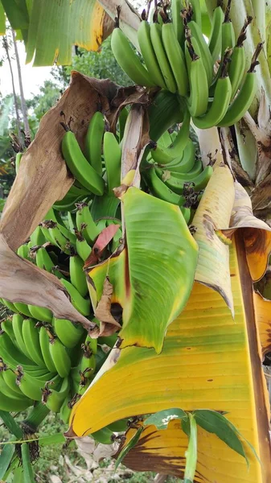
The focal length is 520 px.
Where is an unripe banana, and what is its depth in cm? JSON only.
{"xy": [162, 57], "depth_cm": 109.4}
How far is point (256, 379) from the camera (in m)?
1.015
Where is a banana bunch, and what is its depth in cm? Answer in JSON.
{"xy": [177, 170], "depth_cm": 126.8}
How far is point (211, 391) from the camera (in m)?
1.019
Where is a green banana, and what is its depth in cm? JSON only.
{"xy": [197, 84], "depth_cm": 106.8}
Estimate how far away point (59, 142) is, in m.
1.086
